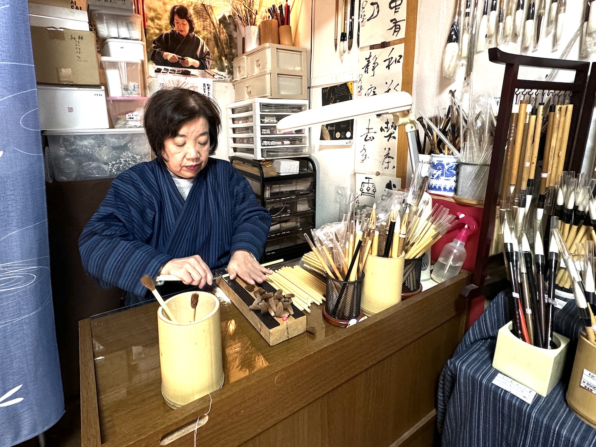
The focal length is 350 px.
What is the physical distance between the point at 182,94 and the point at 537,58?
112 cm

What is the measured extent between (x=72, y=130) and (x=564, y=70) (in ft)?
6.95

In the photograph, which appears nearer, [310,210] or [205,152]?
[205,152]

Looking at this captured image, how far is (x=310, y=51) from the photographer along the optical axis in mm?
2547

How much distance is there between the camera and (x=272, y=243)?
8.86 ft

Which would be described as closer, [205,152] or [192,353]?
[192,353]

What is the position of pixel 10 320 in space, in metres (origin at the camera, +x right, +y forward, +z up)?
(-0.89, 1.04, -0.30)

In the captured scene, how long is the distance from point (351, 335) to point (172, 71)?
97.8 inches

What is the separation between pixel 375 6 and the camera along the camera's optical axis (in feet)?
6.45

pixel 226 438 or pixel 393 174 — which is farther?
pixel 393 174

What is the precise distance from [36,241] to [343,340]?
99 cm

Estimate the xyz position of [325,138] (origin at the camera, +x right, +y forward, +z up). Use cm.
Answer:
(19, 257, 62)

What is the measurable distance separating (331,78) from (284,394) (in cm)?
216

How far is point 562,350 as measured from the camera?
0.92 metres

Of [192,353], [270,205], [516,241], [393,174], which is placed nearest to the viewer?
[192,353]

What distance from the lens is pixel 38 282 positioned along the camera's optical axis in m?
1.09

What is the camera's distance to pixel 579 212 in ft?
3.49

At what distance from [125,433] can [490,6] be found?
186cm

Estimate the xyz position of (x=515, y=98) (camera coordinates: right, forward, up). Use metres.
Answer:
(0.84, 1.42, 0.49)

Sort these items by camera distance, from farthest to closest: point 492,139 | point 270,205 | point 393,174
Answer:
point 270,205
point 393,174
point 492,139

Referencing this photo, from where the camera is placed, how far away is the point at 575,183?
1.09 metres

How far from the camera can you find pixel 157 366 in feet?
2.44

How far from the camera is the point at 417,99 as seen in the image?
186cm
